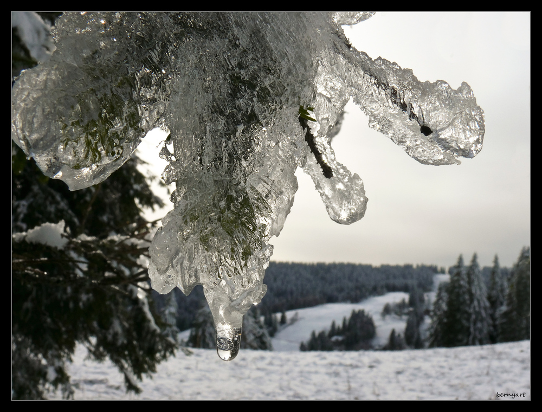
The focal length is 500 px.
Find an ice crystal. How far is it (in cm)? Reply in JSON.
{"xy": [226, 129], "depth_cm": 29.8}
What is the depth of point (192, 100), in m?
0.298
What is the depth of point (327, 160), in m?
0.322
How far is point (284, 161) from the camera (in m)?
0.300
